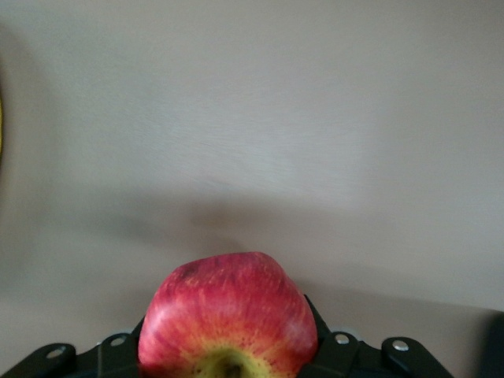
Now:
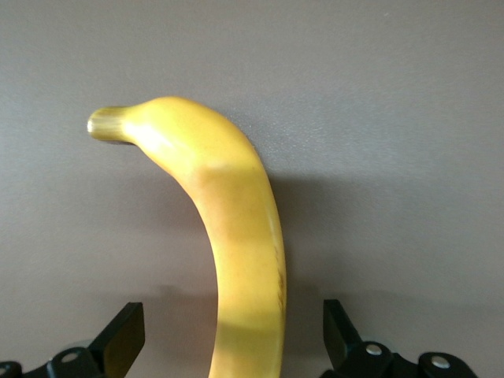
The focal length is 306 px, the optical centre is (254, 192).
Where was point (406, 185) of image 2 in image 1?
[115, 97]
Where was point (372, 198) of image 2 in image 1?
[86, 103]
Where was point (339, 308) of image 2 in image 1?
on the gripper
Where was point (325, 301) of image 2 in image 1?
on the gripper
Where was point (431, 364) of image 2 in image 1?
on the gripper
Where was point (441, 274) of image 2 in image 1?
[133, 174]
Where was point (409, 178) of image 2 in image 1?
[118, 92]
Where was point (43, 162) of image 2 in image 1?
out of view
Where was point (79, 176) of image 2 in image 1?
out of view
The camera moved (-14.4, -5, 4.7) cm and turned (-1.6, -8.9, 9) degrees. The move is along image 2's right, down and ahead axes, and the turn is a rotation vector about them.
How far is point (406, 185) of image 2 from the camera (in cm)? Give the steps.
Match in image 1: (115, 97)
Lens distortion: small
Corrected for the turn = (115, 97) rotated by (1.6, 8.9, -9) degrees = (155, 112)
Parallax in x = 155 - 406 = -251 px
Pixels from centre = 155 - 254 = -99 px
Depth = (focal length × move right - pixels from centre × move ahead) / parallax = (306 × (-14.4) - (-99) × 4.7) / (-251) = (-4406.4 - (-465.3)) / (-251) = -3941.1 / (-251) = 15.7 cm
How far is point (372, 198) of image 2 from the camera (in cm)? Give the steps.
Match in image 1: (86, 103)
Lens distortion: small
Corrected for the turn = (86, 103) rotated by (1.6, 8.9, -9) degrees = (131, 123)
Parallax in x = 131 - 372 = -241 px
Pixels from centre = 131 - 254 = -123 px
Depth = (focal length × move right - pixels from centre × move ahead) / parallax = (306 × (-14.4) - (-123) × 4.7) / (-241) = (-4406.4 - (-578.1)) / (-241) = -3828.3 / (-241) = 15.9 cm
